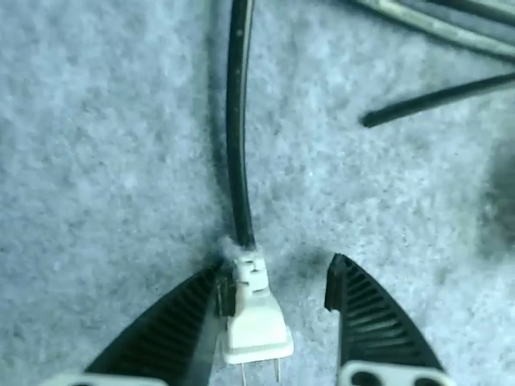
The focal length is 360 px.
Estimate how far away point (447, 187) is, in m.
0.121
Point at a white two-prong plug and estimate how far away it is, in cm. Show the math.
Position in the image: (258, 334)
Opposite edges: (246, 251), (259, 360)
Span in the image = sqrt((259 - 246)^2 + (360 - 251)^2) = 110 px
Physical span: about 3.3 cm
Depth = focal length * physical span / span in the image = 360 * 3.3 / 110 = 10.8 cm
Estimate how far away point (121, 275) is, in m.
0.114
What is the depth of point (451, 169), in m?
0.118
